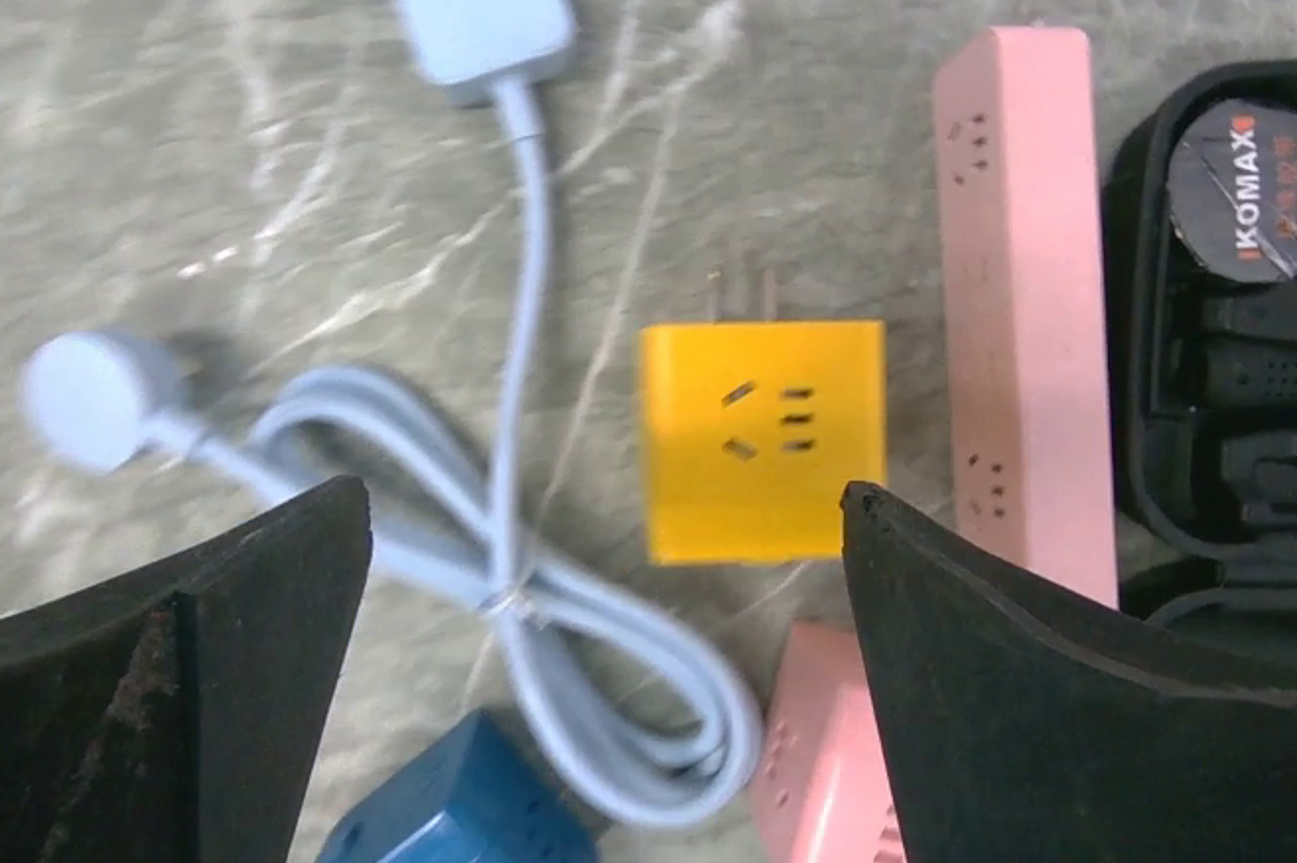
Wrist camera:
If an outpainting tool extended the scene outward past the yellow plug cube seen at (761, 389), away from the blue cube seen at (464, 808), which border would grow, right or left?
1: left
2: right
-> 2
Measuring horizontal pixel position from the image's left edge, is the yellow plug cube seen at (761, 389) farther from that edge than the blue cube seen at (464, 808)?
1: yes
2: no
-> 1
